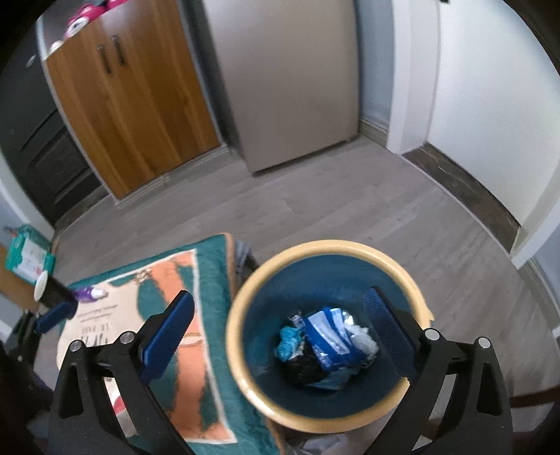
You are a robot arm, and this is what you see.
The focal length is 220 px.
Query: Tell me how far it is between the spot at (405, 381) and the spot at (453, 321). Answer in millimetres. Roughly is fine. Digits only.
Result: 396
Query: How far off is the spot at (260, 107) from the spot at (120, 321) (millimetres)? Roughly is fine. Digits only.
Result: 734
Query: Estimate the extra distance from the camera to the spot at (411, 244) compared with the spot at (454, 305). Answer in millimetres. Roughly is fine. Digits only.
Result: 145
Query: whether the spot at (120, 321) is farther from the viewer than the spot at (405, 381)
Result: Yep.
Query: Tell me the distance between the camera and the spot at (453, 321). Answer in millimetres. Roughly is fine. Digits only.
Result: 401
